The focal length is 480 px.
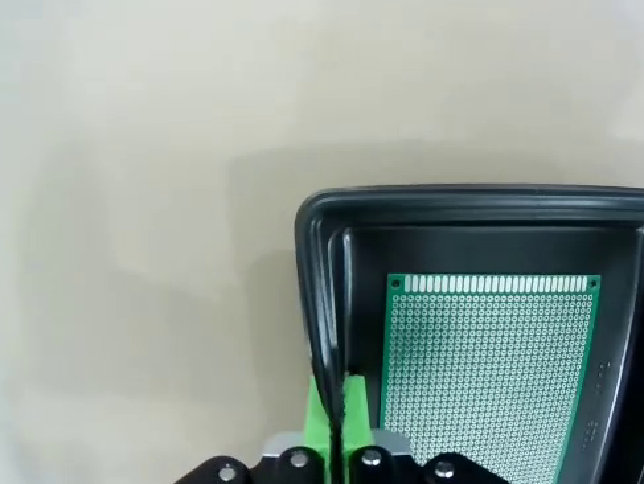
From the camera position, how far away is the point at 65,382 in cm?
16.4

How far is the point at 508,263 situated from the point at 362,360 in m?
0.057

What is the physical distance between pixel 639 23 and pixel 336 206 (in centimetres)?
13.7

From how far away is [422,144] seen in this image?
14.7 cm

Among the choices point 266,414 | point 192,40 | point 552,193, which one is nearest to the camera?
point 552,193

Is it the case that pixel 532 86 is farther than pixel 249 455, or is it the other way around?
pixel 249 455

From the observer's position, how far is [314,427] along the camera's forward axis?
121 millimetres

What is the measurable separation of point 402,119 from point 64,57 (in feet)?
0.386

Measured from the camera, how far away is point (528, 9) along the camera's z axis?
0.451ft

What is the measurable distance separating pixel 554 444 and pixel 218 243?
14.6 cm

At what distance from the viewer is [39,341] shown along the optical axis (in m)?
0.160

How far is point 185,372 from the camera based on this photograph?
0.532 feet

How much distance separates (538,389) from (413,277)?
0.065 m

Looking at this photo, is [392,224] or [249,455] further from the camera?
[249,455]

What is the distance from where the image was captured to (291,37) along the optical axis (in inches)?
5.54

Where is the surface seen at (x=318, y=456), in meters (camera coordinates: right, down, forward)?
(-0.001, 0.052, 0.108)

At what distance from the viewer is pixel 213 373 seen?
16.2 centimetres

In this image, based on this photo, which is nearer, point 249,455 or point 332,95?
point 332,95

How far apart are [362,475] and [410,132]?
0.331 ft

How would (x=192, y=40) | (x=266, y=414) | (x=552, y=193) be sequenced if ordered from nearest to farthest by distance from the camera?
(x=552, y=193), (x=192, y=40), (x=266, y=414)

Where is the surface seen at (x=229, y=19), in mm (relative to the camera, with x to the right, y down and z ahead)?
(-30, -71, 139)

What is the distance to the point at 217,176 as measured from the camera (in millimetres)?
149

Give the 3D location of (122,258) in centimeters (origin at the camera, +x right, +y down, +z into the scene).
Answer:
(-6.8, 0.5, 15.4)
